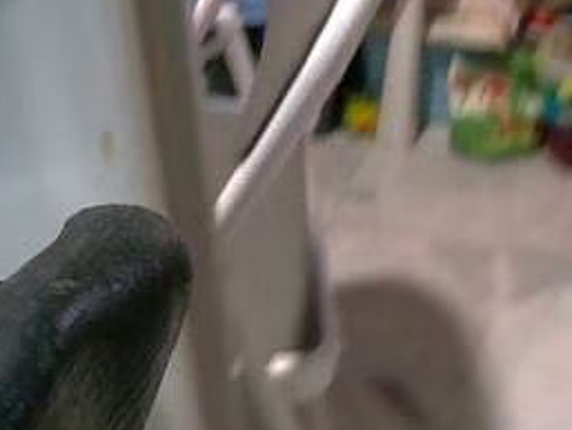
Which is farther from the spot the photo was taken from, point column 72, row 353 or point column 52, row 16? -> Point column 52, row 16.
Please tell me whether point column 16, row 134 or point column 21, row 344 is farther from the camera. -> Point column 16, row 134.
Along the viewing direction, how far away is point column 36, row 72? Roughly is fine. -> 39 cm.
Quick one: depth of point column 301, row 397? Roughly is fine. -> 69 cm.
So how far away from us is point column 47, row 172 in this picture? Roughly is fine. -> 42 cm.
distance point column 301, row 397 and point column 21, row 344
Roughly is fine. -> 63 cm.
